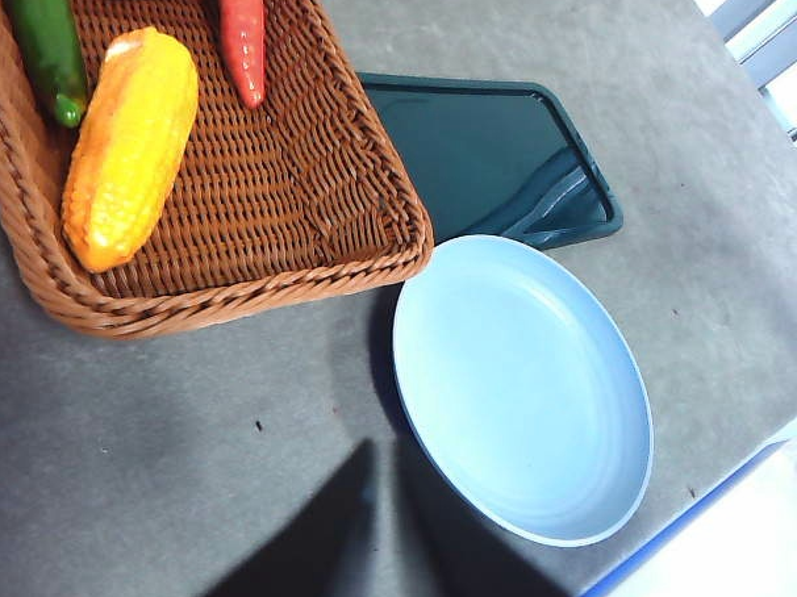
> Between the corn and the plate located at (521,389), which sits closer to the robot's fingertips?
The corn
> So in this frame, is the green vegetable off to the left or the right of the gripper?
Left
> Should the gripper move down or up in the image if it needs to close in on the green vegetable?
Up
